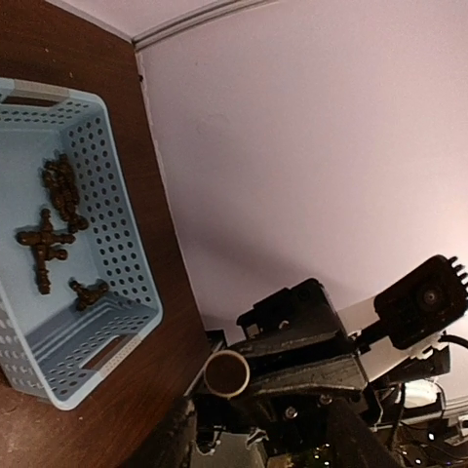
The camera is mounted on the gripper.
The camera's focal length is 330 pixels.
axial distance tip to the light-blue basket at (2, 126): 23.2 centimetres.
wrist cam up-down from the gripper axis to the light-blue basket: 9.3 centimetres up.
